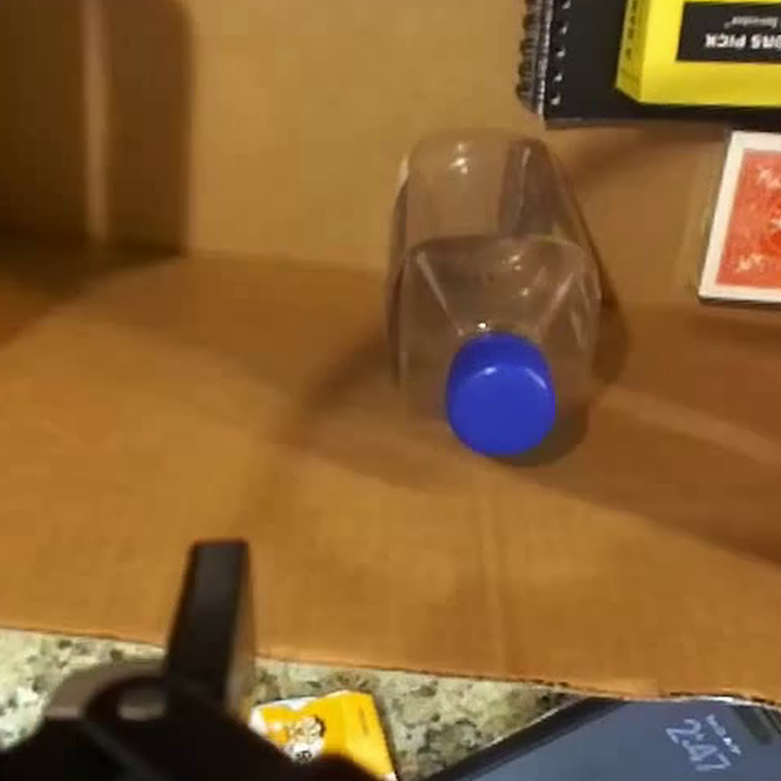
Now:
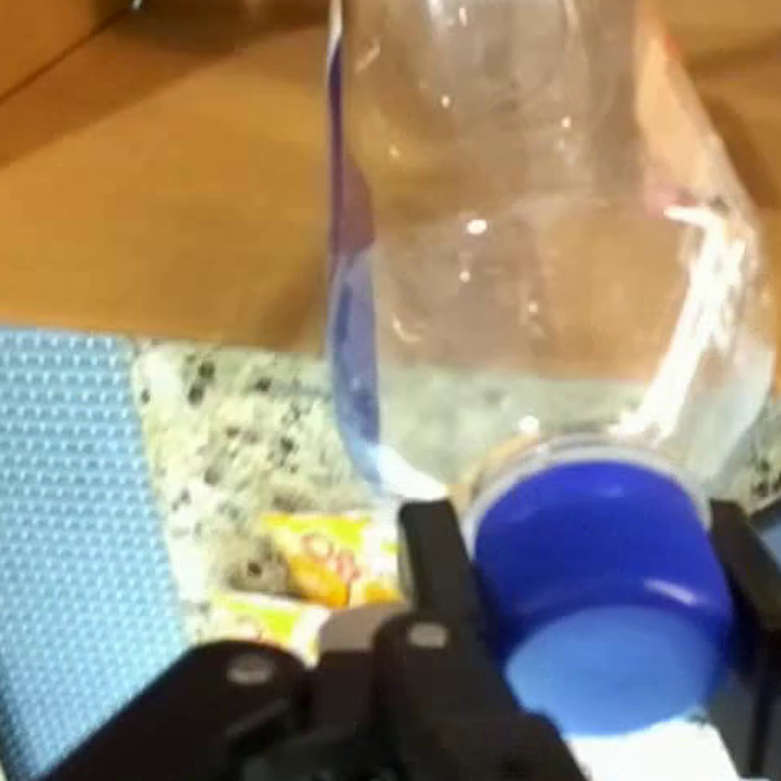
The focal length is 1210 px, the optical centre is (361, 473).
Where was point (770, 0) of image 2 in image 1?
hidden
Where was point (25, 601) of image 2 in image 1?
out of view
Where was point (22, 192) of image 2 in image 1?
out of view
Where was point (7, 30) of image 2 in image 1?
out of view
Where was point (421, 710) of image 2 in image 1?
on the gripper
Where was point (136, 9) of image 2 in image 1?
out of view
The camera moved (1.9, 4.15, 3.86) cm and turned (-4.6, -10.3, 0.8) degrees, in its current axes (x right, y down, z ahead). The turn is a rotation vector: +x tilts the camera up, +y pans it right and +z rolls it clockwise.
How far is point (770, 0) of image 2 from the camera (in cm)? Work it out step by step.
Same point in image 1: hidden, so can't triangulate
Depth ≈ 40.7 cm
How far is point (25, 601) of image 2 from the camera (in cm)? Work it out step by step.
Same point in image 1: out of view, so can't triangulate
Depth ≈ 191.7 cm
